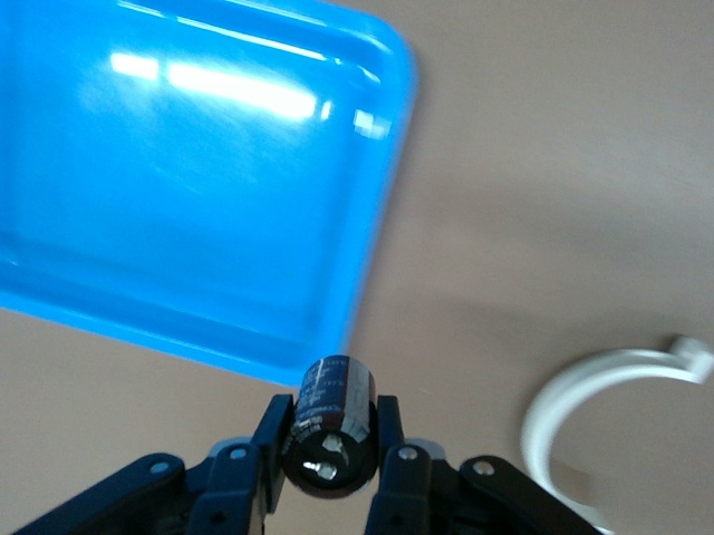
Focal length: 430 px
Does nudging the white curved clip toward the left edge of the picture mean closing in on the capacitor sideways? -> Yes.
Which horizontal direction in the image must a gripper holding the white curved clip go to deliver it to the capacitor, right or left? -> Left.
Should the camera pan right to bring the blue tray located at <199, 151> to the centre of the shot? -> No.
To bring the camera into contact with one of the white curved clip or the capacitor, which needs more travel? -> The white curved clip.
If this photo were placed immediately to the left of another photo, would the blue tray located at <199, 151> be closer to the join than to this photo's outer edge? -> No.
